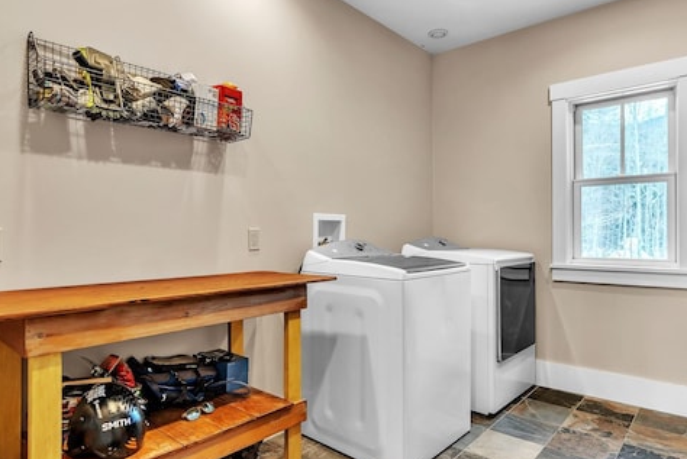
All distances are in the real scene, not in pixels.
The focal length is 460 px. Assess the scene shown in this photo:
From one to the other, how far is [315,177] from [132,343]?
1319mm

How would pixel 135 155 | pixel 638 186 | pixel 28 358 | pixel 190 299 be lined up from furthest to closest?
pixel 638 186
pixel 135 155
pixel 190 299
pixel 28 358

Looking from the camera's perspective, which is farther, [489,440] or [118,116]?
[489,440]

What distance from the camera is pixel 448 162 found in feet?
11.9

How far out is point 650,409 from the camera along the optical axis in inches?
109

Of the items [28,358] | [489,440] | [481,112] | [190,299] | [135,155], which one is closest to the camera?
[28,358]

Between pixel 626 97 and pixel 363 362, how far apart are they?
93.7 inches

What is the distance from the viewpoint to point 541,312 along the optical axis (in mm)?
3189

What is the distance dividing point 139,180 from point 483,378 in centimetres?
215

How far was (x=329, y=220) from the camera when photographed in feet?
9.09

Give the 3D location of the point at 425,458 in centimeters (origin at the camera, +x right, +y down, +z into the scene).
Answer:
(38, 107, 213)

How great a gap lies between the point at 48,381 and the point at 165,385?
0.57 metres

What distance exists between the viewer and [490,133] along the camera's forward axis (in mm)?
3409

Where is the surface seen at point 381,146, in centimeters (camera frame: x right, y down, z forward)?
(27, -58, 319)

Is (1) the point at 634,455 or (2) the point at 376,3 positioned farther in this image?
(2) the point at 376,3

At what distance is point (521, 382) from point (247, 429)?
203 centimetres

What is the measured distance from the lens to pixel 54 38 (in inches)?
66.4

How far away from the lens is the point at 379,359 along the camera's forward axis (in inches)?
81.0

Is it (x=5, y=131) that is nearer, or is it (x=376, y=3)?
(x=5, y=131)

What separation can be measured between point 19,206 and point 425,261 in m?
1.74

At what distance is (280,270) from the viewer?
2.50 meters

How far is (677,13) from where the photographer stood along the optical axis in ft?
8.80

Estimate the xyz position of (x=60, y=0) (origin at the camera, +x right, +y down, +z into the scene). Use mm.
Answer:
(-1052, -849, 1700)
